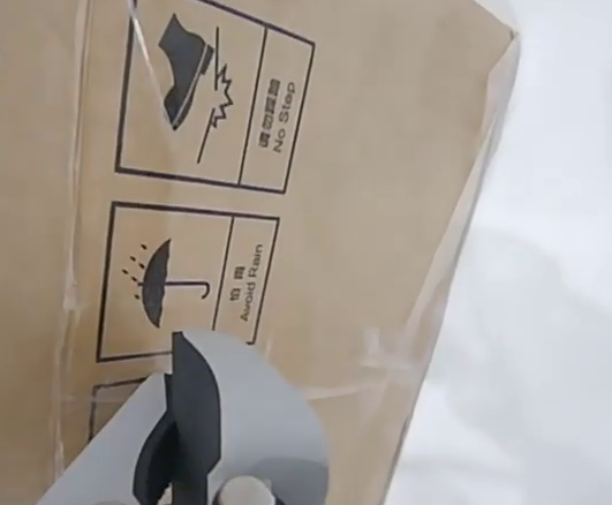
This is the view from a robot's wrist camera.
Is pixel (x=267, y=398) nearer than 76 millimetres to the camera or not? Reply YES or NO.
NO
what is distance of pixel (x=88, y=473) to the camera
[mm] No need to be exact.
87 millimetres
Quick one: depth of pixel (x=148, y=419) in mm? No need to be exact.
101 millimetres
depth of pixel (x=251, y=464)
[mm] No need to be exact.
88 millimetres
